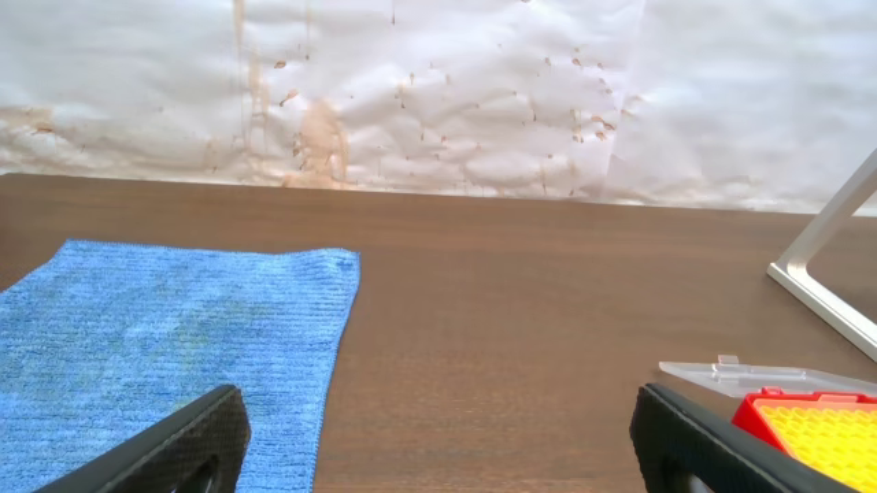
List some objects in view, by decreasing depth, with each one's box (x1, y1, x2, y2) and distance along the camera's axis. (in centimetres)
white metal stand: [767, 151, 877, 362]; 46.4 cm
blue cloth: [0, 241, 359, 492]; 33.3 cm
red and yellow box: [732, 388, 877, 492]; 23.5 cm

